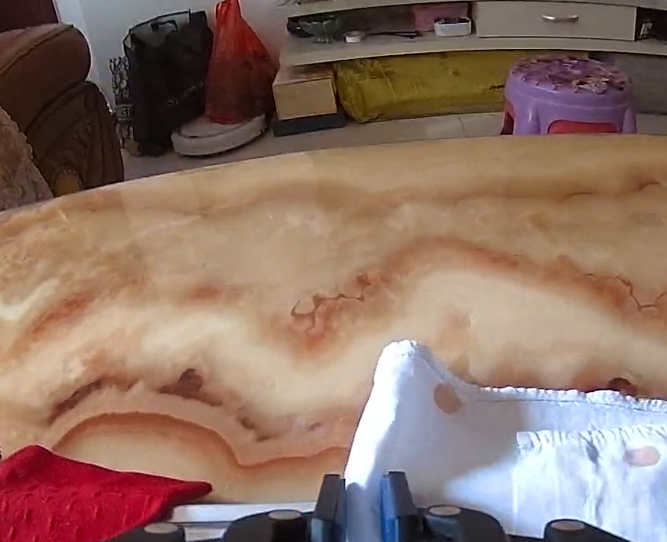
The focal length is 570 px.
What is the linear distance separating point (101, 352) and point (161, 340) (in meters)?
0.034

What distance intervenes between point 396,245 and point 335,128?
4.500 feet

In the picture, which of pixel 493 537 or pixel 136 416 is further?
pixel 136 416

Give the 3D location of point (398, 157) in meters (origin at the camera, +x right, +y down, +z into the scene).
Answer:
(0.044, -0.078, 0.382)

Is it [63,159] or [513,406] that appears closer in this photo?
[513,406]

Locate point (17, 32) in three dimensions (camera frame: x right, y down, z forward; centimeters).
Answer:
(-68.4, -53.9, 102.6)

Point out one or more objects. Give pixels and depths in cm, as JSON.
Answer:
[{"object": "red knitted garment", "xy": [4, 523], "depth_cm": 16.7}, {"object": "marbled orange-and-cream worktop", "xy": [432, 278], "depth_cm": 27.4}]

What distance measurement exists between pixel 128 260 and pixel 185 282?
2.12 inches

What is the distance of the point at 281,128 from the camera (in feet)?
5.312

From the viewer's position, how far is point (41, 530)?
0.540ft

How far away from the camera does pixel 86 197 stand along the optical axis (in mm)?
419

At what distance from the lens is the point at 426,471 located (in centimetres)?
16.2

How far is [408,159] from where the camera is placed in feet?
1.238

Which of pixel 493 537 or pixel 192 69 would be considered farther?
pixel 192 69

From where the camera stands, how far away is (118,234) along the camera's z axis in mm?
359

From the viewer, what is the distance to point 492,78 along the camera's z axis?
1510 millimetres

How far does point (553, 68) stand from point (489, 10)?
48.3cm

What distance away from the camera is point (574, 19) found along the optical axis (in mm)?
1387
